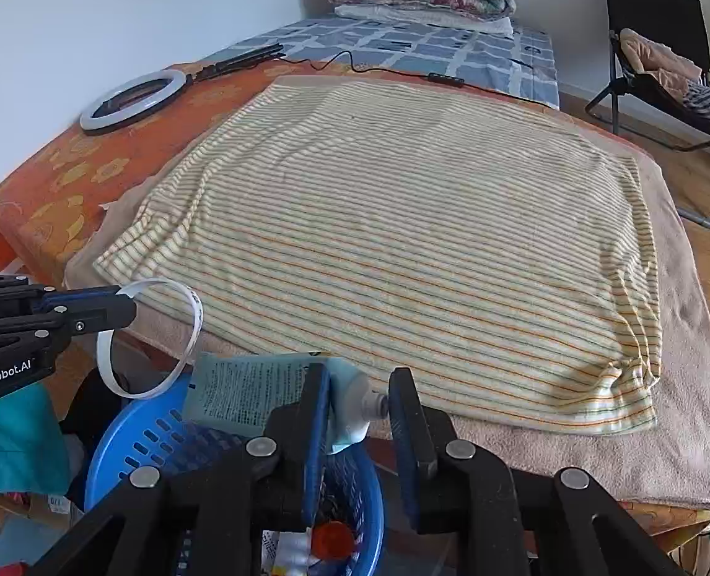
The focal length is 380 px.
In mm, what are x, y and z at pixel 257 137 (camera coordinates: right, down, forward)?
(-124, -191, 448)

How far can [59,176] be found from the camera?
47.6 centimetres

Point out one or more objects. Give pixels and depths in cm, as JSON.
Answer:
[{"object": "teal tube", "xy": [251, 391], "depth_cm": 14.0}, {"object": "blue basket", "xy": [152, 440], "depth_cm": 31.1}]

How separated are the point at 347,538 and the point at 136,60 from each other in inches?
42.39

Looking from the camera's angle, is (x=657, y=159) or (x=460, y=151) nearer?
(x=460, y=151)

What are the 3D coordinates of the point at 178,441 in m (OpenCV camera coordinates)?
(-0.182, 0.161, 0.343)

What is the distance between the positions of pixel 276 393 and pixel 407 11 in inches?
57.02

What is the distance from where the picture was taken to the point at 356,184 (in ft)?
1.239

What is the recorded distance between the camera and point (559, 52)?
1.355 metres

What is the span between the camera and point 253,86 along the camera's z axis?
24.36 inches

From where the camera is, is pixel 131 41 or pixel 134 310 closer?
pixel 134 310

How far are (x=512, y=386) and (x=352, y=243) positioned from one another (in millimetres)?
173

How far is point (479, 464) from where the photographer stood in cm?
7.0

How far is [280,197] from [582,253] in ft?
0.986

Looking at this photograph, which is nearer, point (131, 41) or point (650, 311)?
point (650, 311)

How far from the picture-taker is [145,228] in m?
0.341

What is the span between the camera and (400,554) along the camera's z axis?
0.399 meters

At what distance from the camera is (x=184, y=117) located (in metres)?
0.550
